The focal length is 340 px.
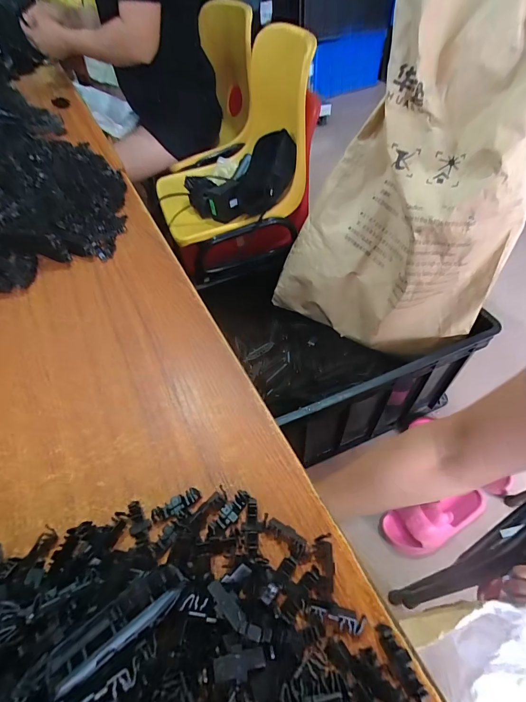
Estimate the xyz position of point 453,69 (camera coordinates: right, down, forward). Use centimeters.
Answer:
(29.7, -44.0, 53.6)

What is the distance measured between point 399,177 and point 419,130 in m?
0.081

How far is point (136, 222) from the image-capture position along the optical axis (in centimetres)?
47.3

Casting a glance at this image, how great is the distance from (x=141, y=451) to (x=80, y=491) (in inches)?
1.99

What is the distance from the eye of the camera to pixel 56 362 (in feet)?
1.052

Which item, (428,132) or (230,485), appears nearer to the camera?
(230,485)

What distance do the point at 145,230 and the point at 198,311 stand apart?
17.8 centimetres

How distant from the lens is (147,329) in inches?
13.79

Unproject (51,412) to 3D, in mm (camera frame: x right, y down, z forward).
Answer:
(-179, 53, 291)

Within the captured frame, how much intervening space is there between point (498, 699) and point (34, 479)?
0.462m

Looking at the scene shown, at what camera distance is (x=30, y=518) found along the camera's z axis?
0.807 ft

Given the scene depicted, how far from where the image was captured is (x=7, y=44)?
41.88 inches

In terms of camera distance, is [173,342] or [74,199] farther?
[74,199]

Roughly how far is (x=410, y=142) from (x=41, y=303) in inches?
24.31

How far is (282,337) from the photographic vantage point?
83.4cm

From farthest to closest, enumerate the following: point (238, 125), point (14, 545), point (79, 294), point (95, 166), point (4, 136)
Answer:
point (238, 125)
point (4, 136)
point (95, 166)
point (79, 294)
point (14, 545)

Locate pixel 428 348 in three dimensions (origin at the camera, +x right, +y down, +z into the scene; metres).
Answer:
(0.351, -0.005, 0.726)

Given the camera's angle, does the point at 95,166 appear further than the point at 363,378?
No

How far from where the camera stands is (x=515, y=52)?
19.30 inches

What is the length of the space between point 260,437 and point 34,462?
17.8 cm

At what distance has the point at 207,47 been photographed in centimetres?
96.0

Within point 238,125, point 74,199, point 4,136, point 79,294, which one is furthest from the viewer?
point 238,125

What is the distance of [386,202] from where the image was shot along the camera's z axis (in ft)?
2.219
